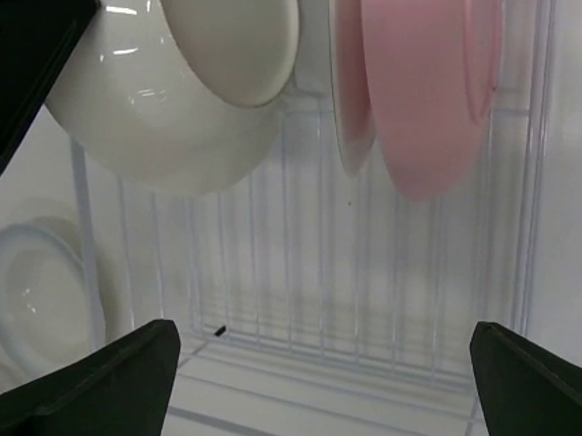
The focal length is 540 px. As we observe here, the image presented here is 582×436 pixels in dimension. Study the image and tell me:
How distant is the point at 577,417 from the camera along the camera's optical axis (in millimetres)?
82

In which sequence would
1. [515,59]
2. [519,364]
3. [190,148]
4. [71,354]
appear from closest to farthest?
[519,364]
[190,148]
[515,59]
[71,354]

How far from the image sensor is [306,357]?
0.457 meters

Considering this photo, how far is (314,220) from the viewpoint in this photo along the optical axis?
0.430 m

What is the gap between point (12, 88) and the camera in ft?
0.660

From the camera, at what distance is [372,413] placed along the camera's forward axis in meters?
0.435

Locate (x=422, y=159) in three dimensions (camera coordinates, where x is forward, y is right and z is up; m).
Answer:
(0.214, 0.053, 0.023)

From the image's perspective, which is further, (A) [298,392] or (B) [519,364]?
(A) [298,392]

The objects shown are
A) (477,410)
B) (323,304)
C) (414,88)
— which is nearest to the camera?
(414,88)

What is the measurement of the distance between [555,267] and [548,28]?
0.499 feet

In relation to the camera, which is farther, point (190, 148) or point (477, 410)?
point (477, 410)

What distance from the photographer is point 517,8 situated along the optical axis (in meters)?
0.333

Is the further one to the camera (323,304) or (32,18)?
(323,304)

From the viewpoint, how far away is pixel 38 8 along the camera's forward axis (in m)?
0.203

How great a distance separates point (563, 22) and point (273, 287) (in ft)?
0.949

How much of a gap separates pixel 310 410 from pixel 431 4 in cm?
37.6

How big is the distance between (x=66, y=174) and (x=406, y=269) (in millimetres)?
361

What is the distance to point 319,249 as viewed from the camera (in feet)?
1.415

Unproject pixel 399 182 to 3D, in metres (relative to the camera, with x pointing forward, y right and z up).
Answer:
(0.225, 0.046, 0.015)

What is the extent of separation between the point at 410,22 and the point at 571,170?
0.211 metres

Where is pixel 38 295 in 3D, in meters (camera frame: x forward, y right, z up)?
(0.599, -0.274, -0.086)

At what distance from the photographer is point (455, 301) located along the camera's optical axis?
0.384 meters

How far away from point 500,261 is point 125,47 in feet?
0.893
